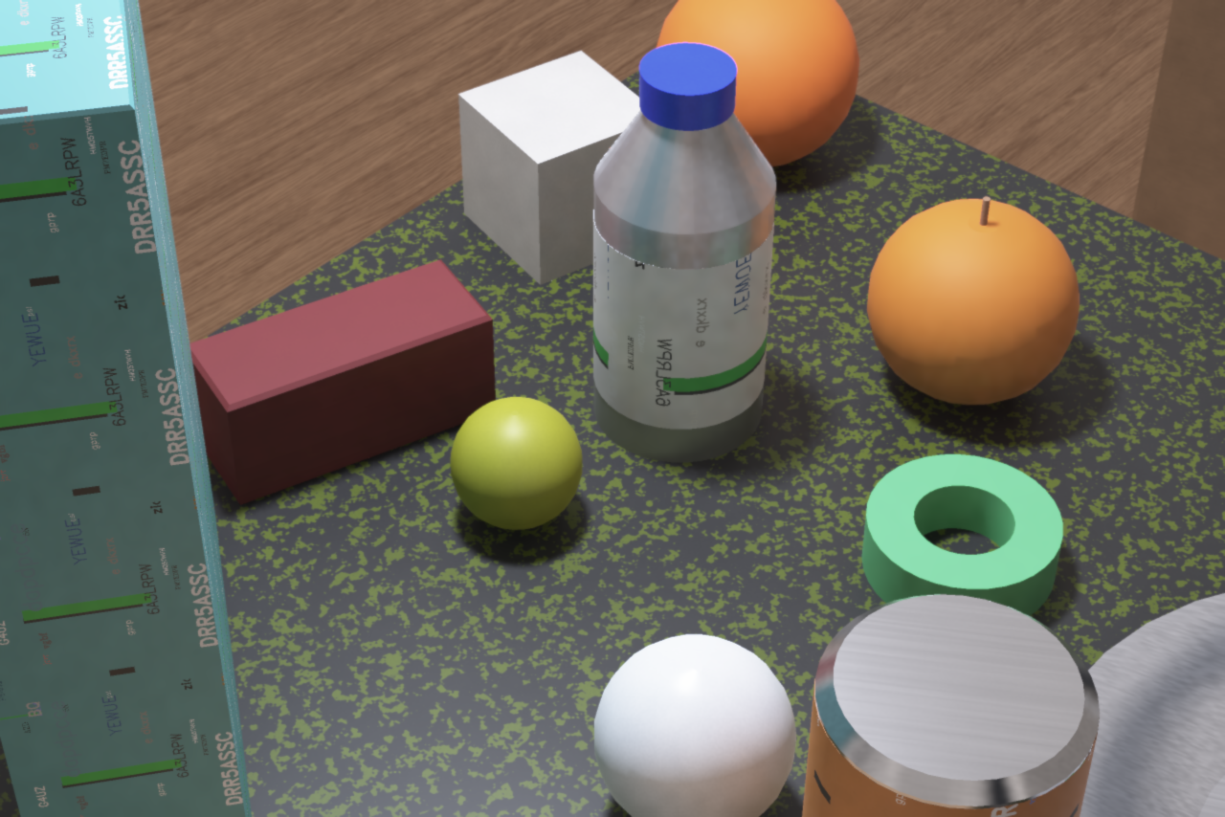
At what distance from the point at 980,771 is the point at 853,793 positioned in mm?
31

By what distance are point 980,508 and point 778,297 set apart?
0.453ft

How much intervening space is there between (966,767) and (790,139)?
401 millimetres

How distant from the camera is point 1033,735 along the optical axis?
20.29 inches

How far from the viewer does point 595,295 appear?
29.48 inches

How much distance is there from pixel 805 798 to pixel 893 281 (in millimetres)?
254

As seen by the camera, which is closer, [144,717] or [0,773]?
[144,717]

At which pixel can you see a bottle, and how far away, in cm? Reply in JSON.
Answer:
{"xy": [681, 265], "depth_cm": 71.3}

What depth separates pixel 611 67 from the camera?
264.5 cm

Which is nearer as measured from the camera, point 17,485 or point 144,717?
point 17,485

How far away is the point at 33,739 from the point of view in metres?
0.525

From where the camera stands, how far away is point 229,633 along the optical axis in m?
0.696

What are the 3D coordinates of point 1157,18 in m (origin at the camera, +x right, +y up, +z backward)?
(0.655, 0.469, -2.733)

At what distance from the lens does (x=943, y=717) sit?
52.0 cm

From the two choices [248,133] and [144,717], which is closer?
[144,717]

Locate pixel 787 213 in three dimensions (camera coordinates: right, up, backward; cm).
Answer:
(6.7, 7.5, -87.6)

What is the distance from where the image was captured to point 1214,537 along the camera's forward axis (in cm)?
74.1

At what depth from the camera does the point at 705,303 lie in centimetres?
72.4
